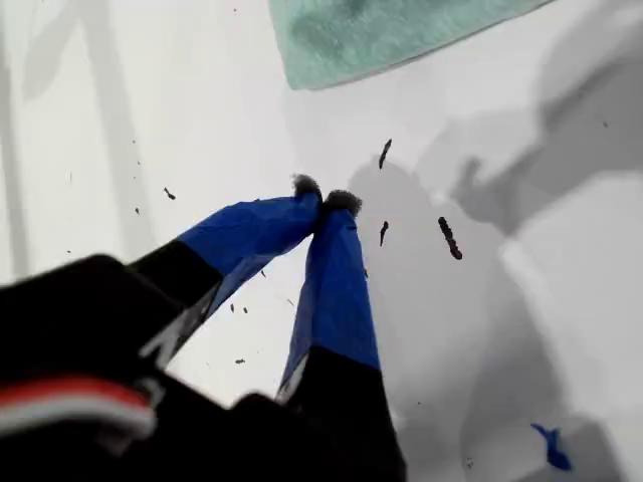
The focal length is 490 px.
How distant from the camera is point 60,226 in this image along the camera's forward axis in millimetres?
344

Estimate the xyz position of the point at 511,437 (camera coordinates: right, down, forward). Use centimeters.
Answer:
(6.6, 6.7, 16.9)

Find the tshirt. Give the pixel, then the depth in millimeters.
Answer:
(382,34), 169 millimeters

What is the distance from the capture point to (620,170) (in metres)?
0.139

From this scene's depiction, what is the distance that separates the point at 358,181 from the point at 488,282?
59mm

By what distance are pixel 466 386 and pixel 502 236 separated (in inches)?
2.18

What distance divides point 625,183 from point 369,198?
8.1 cm

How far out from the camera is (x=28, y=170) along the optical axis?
0.357 m

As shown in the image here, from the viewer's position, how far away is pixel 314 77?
0.189 metres

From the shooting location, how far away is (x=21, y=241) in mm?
383

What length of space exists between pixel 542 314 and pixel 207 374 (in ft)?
0.547

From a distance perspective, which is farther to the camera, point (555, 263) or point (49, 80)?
point (49, 80)

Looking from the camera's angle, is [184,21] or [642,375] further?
[184,21]

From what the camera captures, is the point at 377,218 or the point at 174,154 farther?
the point at 174,154

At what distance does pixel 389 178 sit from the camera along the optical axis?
17.8 cm

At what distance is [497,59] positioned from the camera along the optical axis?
15.2cm

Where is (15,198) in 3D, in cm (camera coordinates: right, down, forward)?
(-22.9, -3.2, 37.6)

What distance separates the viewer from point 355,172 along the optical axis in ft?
0.609
